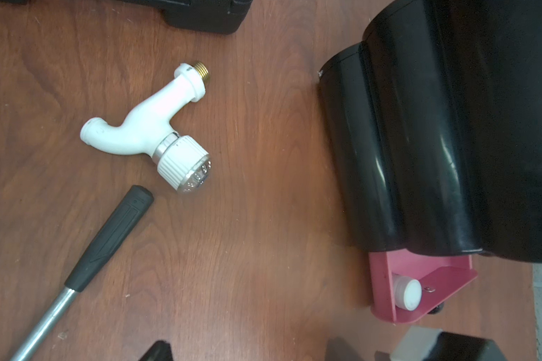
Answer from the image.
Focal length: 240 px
**Question:** With depth held fixed, what translation aligns the gripper with the white pipe fitting (centimeters)? Reply in plain English.
**Answer:** It needs 7.7 cm left and 5.7 cm up.

**Question:** In your own frame, how far and which ways do you need to move to touch the hammer (centimeters)? Reply in plain English.
**Answer:** Should be 9.3 cm left, 0.8 cm up and 9.3 cm forward.

**Question:** Along the gripper's axis, how far is the white pipe fitting ahead of the jaws (centimeters)? Reply in plain English.
**Answer:** Approx. 11.7 cm.

